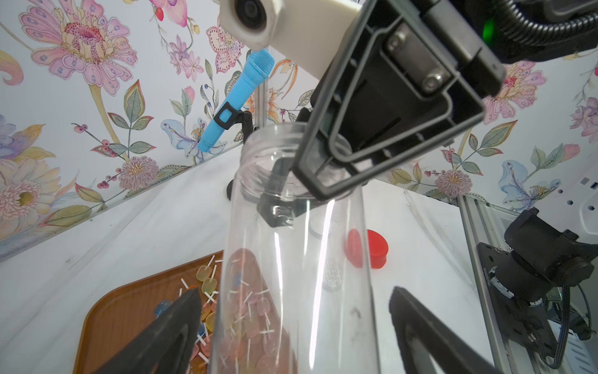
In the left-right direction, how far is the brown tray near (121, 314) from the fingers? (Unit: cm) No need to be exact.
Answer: 24 cm to the left.
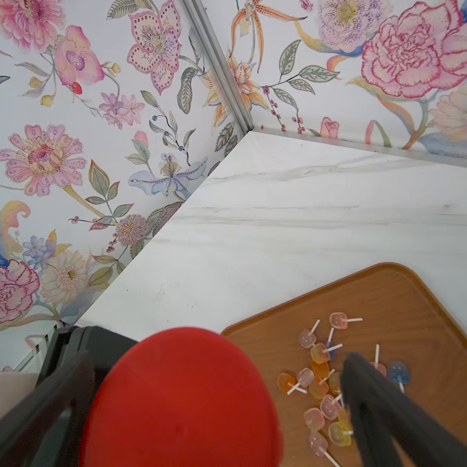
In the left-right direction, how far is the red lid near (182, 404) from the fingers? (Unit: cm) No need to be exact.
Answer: 1 cm to the left.
